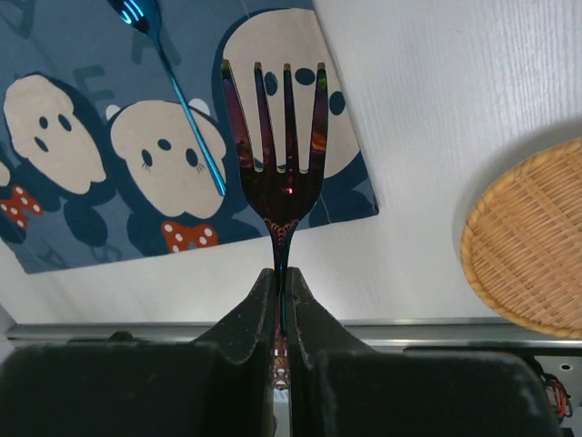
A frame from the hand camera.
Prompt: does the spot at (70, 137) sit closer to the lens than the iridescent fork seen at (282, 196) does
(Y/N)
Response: N

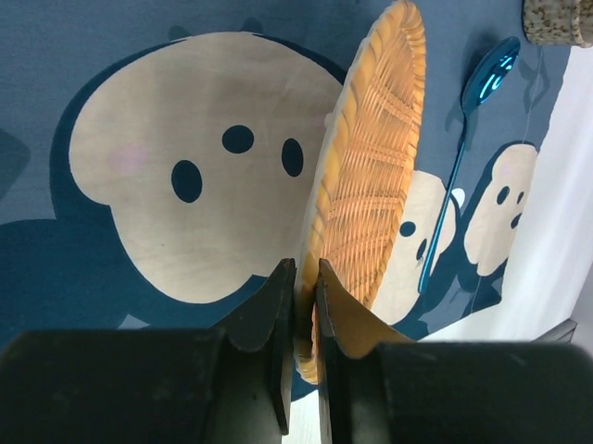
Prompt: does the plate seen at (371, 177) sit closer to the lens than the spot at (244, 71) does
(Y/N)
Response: N

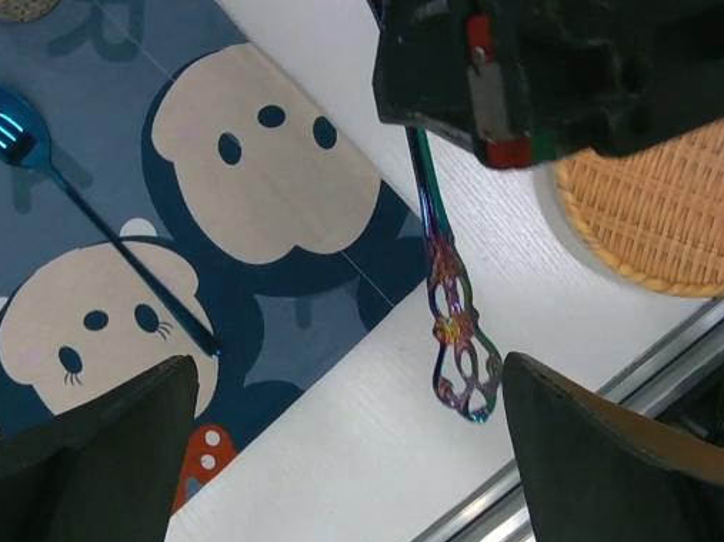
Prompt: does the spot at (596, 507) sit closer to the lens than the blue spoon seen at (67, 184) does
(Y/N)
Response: Y

